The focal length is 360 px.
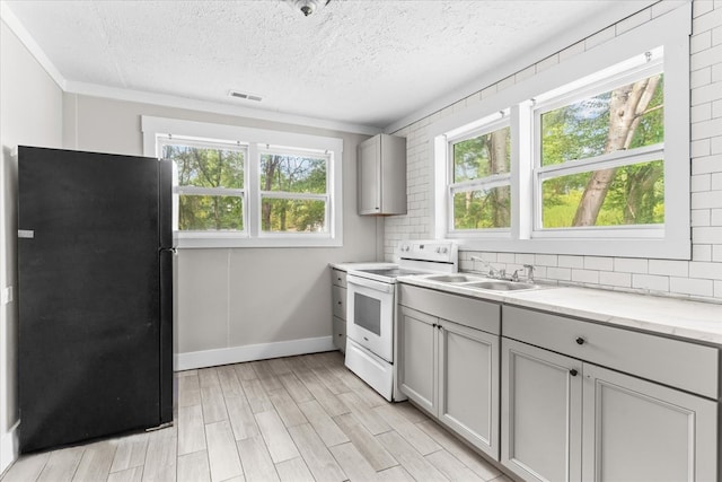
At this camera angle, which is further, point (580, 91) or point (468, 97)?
point (468, 97)

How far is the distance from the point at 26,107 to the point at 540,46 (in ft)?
10.9

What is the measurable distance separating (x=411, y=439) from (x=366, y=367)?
0.90 m

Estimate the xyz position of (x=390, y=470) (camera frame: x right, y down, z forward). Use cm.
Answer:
(16, 122, 195)

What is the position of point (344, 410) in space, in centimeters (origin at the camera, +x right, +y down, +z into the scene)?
(-12, 121, 262)

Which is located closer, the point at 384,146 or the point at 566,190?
the point at 566,190

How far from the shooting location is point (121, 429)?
229cm

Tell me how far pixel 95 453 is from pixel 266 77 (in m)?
2.79

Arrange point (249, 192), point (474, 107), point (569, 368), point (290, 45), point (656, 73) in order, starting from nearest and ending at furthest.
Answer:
point (569, 368)
point (656, 73)
point (290, 45)
point (474, 107)
point (249, 192)

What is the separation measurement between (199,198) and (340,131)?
5.46 feet

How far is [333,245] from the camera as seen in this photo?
13.3 feet

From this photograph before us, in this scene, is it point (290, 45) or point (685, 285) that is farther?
point (290, 45)

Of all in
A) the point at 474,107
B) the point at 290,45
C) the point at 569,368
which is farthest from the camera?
the point at 474,107

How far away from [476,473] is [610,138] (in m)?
2.07

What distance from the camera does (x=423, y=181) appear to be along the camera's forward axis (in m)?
3.64

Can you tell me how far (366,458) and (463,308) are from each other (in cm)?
101

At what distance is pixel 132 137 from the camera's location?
3221 mm

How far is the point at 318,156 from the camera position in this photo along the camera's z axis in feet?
13.4

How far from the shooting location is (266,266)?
3.75 m

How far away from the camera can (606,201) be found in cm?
222

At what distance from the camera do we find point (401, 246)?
3.80m

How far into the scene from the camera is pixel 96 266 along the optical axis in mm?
2227

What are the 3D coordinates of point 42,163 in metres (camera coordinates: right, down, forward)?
(-1.84, -0.45, 2.10)
